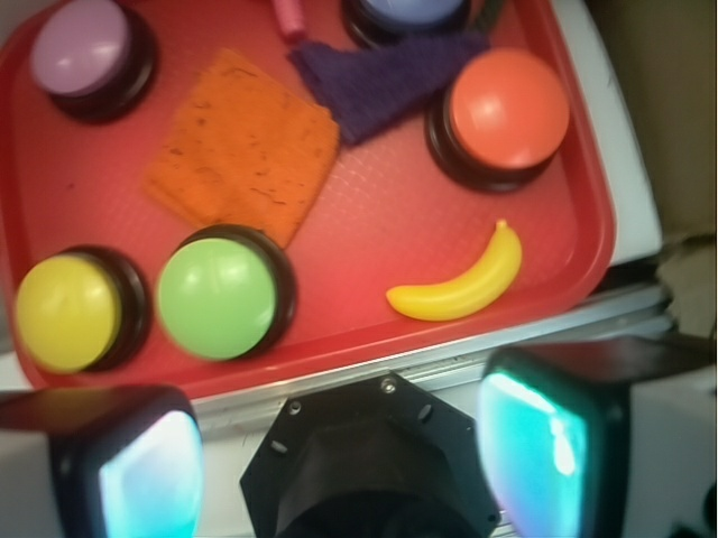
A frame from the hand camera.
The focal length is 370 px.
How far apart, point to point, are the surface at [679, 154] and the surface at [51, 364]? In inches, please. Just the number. 17.2
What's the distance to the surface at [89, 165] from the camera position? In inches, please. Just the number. 9.8
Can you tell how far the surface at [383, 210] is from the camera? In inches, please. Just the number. 9.6
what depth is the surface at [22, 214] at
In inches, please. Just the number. 9.9
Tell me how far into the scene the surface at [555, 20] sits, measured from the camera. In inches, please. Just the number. 8.9
